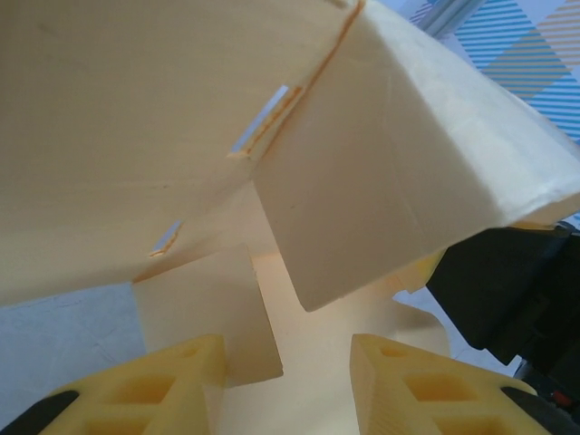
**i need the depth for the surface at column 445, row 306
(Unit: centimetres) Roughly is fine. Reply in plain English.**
16 cm, roughly.

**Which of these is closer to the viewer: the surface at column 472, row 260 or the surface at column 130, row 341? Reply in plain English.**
The surface at column 472, row 260, it seems.

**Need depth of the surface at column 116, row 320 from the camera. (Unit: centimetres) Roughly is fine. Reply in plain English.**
It's about 19 cm away.

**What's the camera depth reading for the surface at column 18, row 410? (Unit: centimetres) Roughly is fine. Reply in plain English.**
Its depth is about 15 cm.

